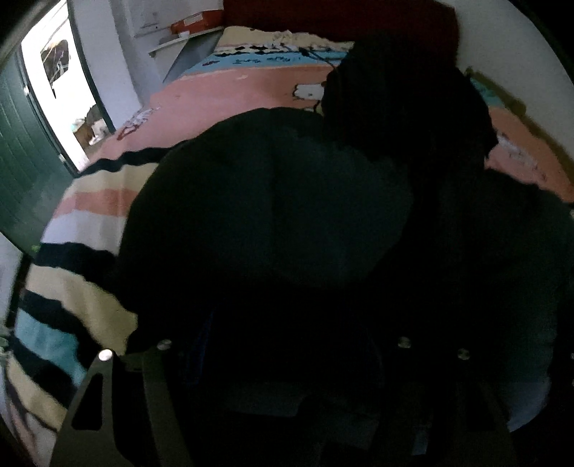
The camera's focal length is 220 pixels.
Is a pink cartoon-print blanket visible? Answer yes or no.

yes

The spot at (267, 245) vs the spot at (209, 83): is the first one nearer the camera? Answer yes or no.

yes

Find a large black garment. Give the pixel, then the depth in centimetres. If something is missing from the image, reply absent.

(273, 223), 13.4 cm

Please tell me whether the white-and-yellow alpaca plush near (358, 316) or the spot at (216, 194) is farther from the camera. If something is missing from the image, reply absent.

absent

